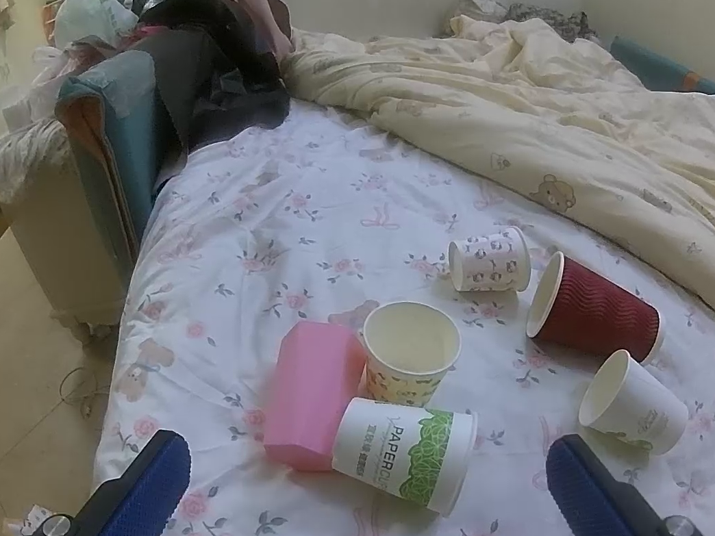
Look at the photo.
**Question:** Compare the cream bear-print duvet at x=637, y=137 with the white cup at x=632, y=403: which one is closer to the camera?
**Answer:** the white cup

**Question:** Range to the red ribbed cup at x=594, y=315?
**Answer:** about 338 mm

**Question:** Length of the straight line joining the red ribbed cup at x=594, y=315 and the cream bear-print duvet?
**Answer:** about 611 mm

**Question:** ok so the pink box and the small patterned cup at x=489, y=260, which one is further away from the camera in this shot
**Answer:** the small patterned cup

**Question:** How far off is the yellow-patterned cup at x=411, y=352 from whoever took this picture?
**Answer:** about 289 mm

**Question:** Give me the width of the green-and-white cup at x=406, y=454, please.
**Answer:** about 57 mm

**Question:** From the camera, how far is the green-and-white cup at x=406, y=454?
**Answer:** about 239 mm

